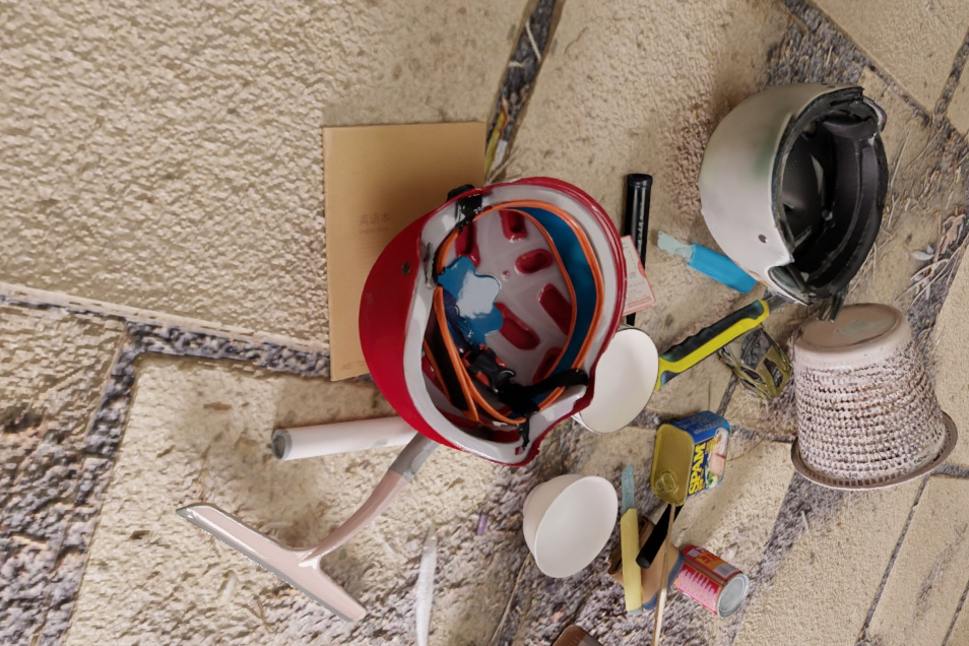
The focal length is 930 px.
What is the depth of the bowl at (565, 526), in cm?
100.8
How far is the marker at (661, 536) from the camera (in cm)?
115.9
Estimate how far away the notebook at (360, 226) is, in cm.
79.3
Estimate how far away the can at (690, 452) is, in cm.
115.6
